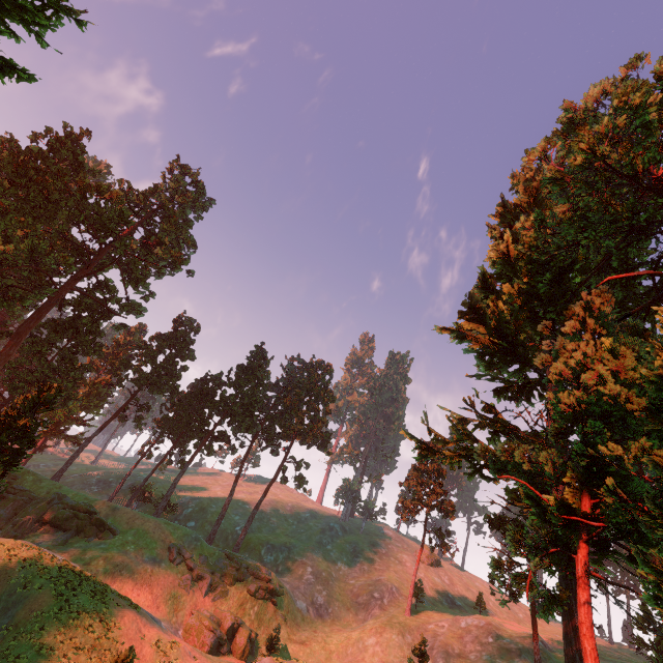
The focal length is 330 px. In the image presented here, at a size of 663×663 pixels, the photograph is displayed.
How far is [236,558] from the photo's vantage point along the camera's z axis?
41781mm

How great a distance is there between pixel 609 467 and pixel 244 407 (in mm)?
47000

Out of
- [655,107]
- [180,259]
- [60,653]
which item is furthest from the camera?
[180,259]

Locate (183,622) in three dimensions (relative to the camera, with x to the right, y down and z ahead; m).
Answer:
(-15.03, 29.58, 33.75)

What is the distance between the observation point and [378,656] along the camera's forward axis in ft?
122

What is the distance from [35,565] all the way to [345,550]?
49.7 meters

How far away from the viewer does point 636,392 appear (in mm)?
18141

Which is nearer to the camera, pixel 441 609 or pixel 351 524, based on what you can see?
pixel 441 609

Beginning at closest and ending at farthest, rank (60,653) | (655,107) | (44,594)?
(655,107) < (60,653) < (44,594)

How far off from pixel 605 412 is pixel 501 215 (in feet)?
114

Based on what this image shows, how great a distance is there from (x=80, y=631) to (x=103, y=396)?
45817mm

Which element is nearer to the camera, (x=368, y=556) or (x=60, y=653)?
(x=60, y=653)

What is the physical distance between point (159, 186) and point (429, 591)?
262ft

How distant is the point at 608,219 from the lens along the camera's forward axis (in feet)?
81.3

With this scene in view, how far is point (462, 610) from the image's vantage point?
56031mm

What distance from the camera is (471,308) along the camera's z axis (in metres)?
33.9

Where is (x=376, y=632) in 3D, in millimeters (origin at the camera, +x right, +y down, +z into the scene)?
(5480, 36596, 40312)

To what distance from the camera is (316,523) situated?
2707 inches

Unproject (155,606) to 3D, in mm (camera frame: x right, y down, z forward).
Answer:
(-17314, 27120, 32688)

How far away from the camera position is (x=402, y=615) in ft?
145

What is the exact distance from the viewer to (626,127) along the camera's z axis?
20.9 m

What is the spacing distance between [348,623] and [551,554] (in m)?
37.1
